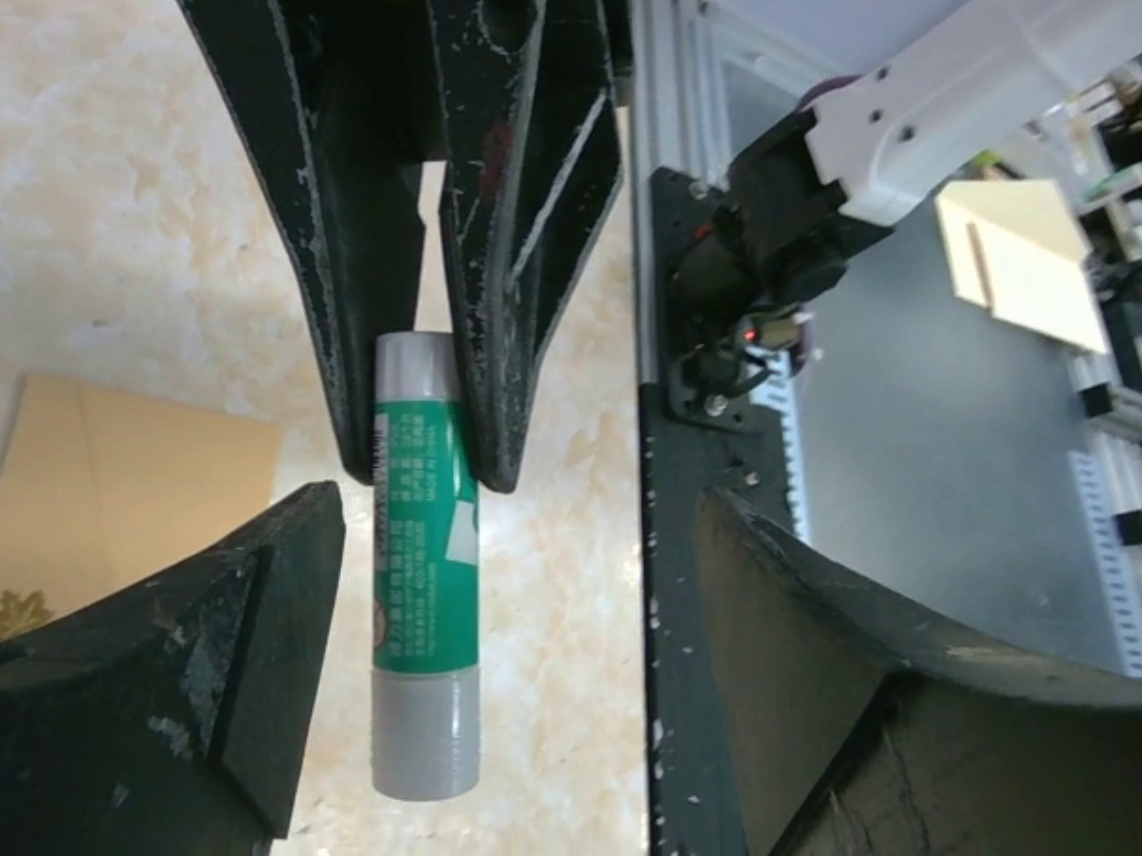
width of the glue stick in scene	1.8 centimeters
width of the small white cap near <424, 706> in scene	1.8 centimeters
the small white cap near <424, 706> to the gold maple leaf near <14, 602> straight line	25.6 centimeters
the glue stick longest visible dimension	8.0 centimeters
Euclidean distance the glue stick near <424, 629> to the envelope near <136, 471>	26.5 centimeters
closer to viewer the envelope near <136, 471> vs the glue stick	The glue stick
